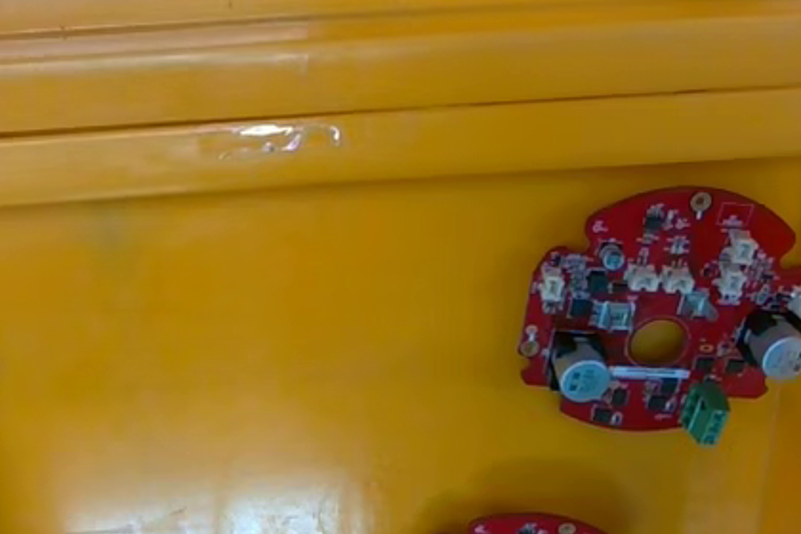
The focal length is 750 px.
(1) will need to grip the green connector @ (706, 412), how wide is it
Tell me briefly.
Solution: The green connector @ (706, 412) is approximately 1.4 centimetres in width.
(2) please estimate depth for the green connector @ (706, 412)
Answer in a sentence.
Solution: In camera coordinates, the green connector @ (706, 412) has a depth of 24.7 centimetres.
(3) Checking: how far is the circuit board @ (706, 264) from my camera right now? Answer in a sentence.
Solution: Judging by eye, the circuit board @ (706, 264) is 23.1 centimetres from the camera.
